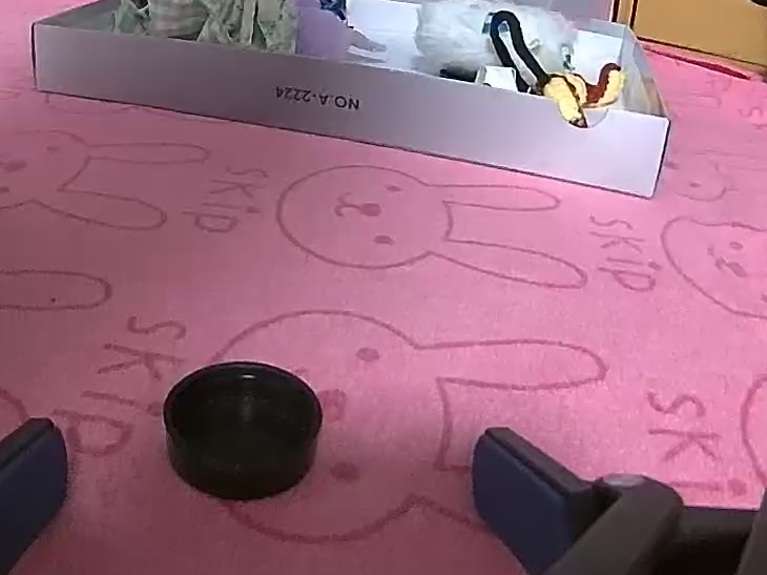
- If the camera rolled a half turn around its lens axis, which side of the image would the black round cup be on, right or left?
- right
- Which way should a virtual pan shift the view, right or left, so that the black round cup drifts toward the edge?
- right
